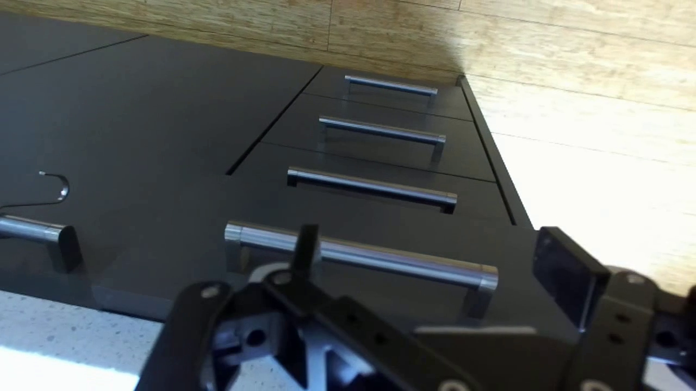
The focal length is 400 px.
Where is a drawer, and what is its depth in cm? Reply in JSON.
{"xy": [433, 144], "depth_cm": 55.1}
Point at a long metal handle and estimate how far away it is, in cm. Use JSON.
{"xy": [426, 196], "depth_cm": 40.2}
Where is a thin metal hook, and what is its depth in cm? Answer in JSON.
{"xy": [42, 172], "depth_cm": 39.9}
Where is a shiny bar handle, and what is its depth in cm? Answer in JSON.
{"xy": [54, 235], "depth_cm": 27.5}
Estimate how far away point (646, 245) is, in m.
1.185
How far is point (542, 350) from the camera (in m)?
0.090
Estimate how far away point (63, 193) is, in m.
0.372
